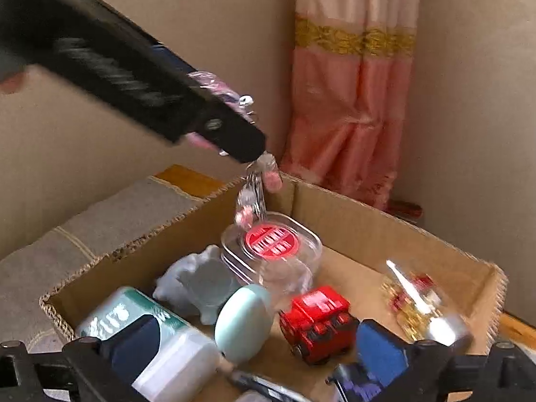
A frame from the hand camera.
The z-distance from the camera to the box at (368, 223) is 31.5 centimeters.
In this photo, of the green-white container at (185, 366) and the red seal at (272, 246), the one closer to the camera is the green-white container.
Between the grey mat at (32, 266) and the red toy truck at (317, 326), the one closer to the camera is the red toy truck.
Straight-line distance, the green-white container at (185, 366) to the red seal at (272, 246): 12.6 centimeters.
